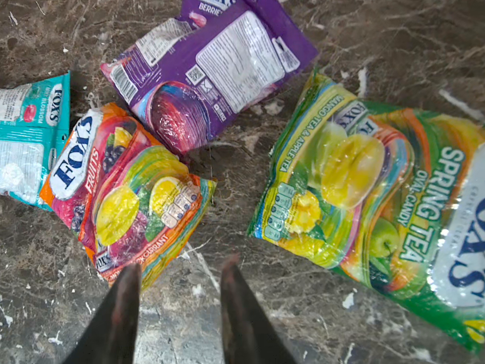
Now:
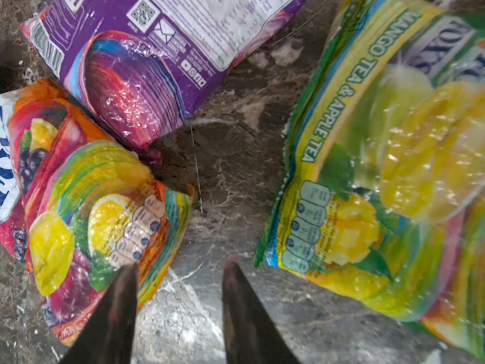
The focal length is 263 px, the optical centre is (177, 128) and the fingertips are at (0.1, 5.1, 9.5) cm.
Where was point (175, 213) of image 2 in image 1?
[206, 191]
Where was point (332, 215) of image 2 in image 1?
[295, 203]
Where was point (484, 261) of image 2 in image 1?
[370, 229]
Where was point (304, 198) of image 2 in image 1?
[279, 192]
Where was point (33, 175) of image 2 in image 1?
[114, 162]
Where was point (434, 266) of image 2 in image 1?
[347, 233]
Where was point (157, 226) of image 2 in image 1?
[195, 198]
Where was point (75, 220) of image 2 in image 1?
[142, 191]
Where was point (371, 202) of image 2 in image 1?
[316, 196]
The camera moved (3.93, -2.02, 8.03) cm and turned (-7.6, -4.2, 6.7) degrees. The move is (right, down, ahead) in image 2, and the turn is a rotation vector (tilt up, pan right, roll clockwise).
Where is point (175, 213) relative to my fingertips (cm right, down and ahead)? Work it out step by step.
In image 1: (206, 191)
Lens distortion: small
With the camera's turn undone = (206, 191) rotated by (7.6, 4.2, -6.7) degrees = (230, 151)
Disparity in y = 151 - 213 = -62 px
Pixels from centre = 151 - 128 = 23 px
Depth = (focal length * move down - pixels from centre * move ahead) / disparity = (263 * (-2.02) - 23 * 8.03) / (-62) = (-531.26 - 184.69) / (-62) = -715.95 / (-62) = 11.5 cm
Right of the camera: about -0.1 cm
Down from the camera: about 3.5 cm
Offset = (right, down, depth) - fingertips = (-0.1, 3.5, 11.5) - (0.1, 5.1, 9.5) = (-0.2, -1.6, 2.0) cm
Between the fingers? no
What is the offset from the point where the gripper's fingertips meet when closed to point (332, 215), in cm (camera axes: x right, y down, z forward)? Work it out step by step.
In image 1: (295, 203)
Lens distortion: small
With the camera's turn undone = (295, 203) rotated by (7.6, 4.2, -6.7) degrees = (322, 153)
Disparity in y = 153 - 215 = -62 px
Pixels from centre = 153 - 128 = 25 px
Depth = (focal length * move down - pixels from centre * move ahead) / disparity = (263 * (-2.02) - 25 * 8.03) / (-62) = (-531.26 - 200.75) / (-62) = -732.01 / (-62) = 11.8 cm
Right of the camera: about 6.9 cm
Down from the camera: about 3.7 cm
Offset = (right, down, depth) - fingertips = (6.9, 3.7, 11.8) - (0.1, 5.1, 9.5) = (6.8, -1.4, 2.3) cm
Between the fingers? no
